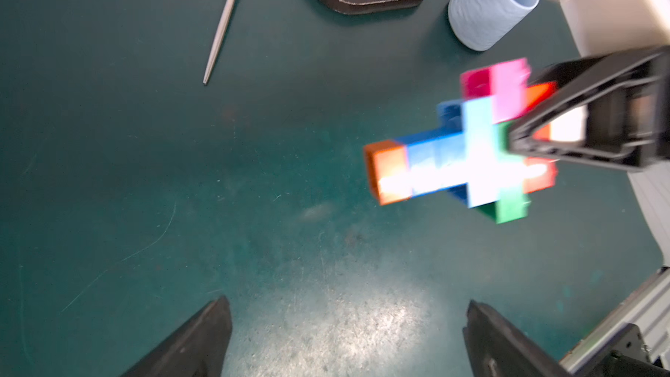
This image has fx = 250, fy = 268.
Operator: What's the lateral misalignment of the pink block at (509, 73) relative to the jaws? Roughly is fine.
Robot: The off-center distance of the pink block at (509, 73) from the gripper centerline is 9 cm right.
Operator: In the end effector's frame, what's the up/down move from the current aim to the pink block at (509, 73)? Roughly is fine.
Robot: In end-effector coordinates, the vertical delta from the gripper's pointing axis to the pink block at (509, 73) is 7 cm up.
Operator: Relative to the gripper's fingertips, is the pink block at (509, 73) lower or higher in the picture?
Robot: The pink block at (509, 73) is higher in the picture.
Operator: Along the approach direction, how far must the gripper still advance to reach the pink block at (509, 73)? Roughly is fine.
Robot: Only counting the approach direction, the pink block at (509, 73) is forward of the fingertip plane by 8 cm.
